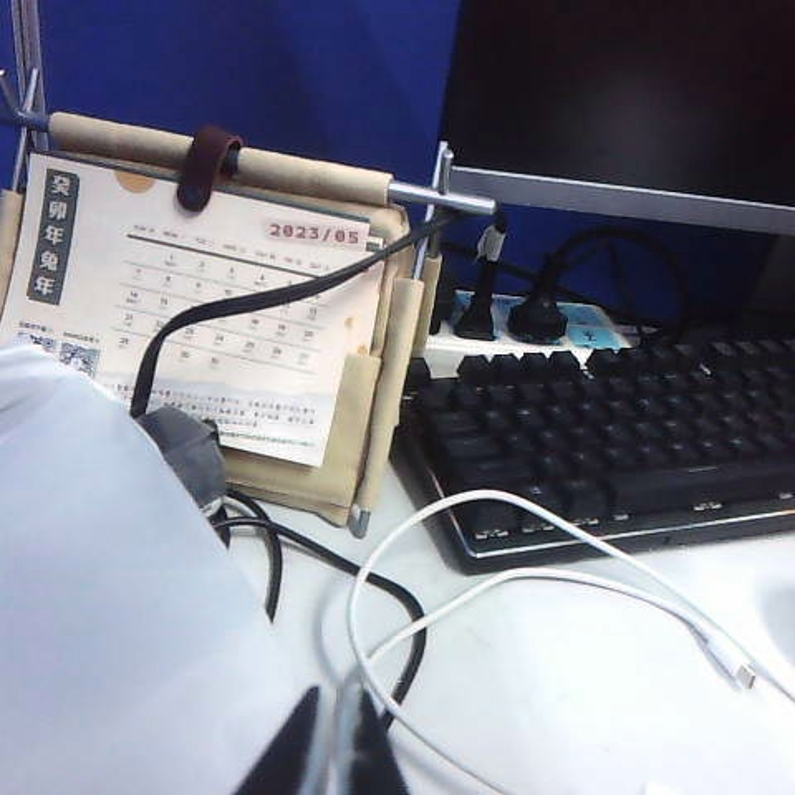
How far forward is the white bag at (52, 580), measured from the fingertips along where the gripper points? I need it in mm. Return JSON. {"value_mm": 114}
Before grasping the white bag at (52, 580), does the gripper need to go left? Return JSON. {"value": true}
